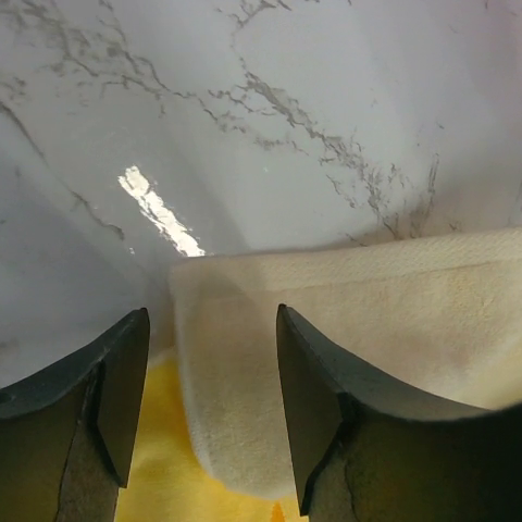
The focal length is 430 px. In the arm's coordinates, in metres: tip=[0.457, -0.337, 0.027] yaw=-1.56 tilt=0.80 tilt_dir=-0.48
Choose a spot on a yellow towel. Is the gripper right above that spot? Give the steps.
Yellow towel: pixel (171, 489)
Going straight down, the gripper lands at: (198, 308)
Gap right in the image: about -0.015 m
Gap up in the image: about -0.066 m
Image right, in the arm's axes = (cos(yaw), sin(yaw)) = (cos(-1.56), sin(-1.56)) = (0.011, -1.000)
Image up, in the arm's axes = (-sin(yaw), cos(yaw)) = (1.000, 0.011)
Move = gap right * image right + gap up * image up = -0.015 * (0.011, -1.000) + (-0.066) * (1.000, 0.011) = (-0.066, 0.014) m
Target = tip + move = (0.457, -0.337) + (-0.066, 0.014) = (0.391, -0.323) m
Distance to move = sqrt((-0.066)^2 + 0.014^2) = 0.067 m
Lined up (within 0.02 m)? 0.067 >= 0.02, so no
